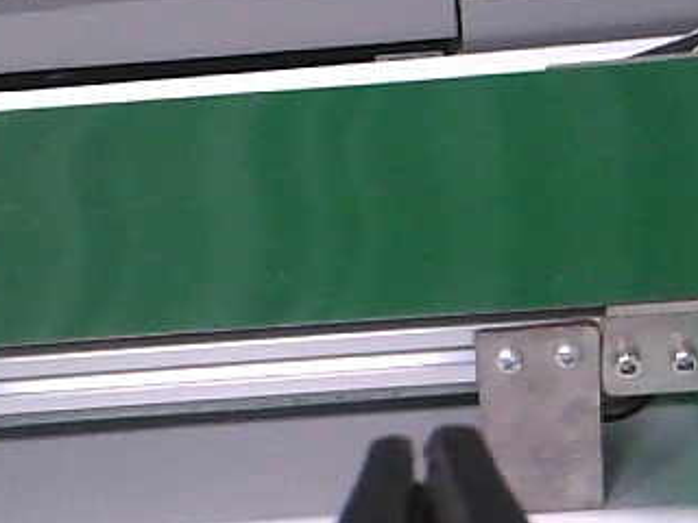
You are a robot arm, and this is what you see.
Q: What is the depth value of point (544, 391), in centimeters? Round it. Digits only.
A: 29
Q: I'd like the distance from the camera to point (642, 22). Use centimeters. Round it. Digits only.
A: 59
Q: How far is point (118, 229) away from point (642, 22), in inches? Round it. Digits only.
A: 14
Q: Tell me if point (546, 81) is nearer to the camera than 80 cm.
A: Yes
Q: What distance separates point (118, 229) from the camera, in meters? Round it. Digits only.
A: 0.34
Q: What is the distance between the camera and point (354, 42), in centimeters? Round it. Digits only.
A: 60
